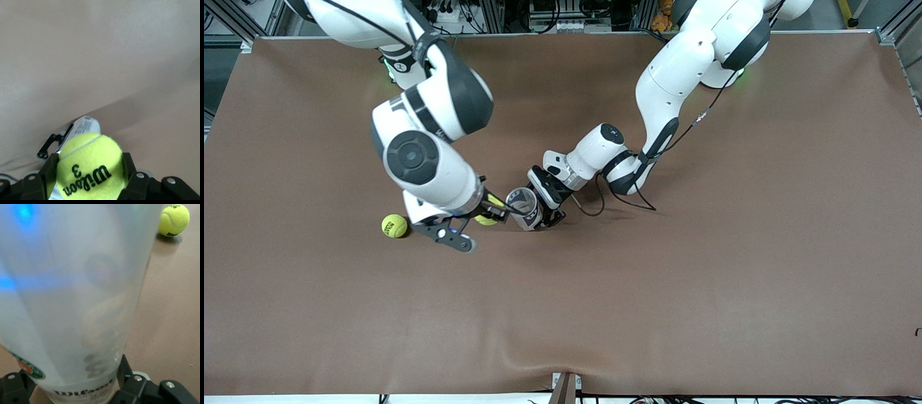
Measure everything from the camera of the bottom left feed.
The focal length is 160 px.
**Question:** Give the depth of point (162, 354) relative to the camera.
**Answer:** Roughly 0.206 metres.

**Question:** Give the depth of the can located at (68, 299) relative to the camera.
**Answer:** Roughly 0.057 metres.

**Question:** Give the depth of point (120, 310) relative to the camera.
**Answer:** Roughly 0.093 metres.

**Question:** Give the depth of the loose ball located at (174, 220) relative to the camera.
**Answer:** Roughly 0.365 metres.

